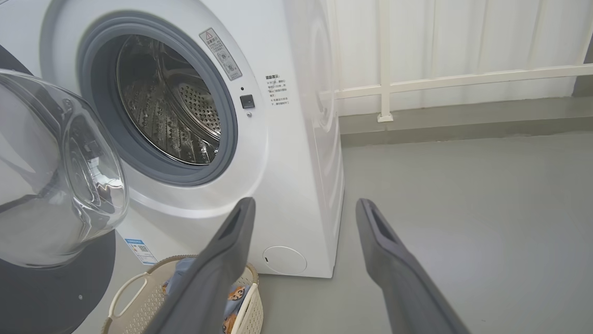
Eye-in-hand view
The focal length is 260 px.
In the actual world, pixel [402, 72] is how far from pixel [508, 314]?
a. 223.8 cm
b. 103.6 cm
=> b
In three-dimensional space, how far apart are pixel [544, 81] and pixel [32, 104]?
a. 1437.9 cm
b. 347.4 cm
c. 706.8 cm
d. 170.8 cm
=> d
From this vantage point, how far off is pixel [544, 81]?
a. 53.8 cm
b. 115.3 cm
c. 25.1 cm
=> b
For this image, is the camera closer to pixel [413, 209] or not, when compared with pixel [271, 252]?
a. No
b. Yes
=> a
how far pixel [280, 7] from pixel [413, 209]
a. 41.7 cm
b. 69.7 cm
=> b
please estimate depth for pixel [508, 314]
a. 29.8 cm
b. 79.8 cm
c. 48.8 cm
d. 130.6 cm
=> c
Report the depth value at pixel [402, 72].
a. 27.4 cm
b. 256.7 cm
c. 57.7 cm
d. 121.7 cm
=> d
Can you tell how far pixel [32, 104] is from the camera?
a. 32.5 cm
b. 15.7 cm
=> a
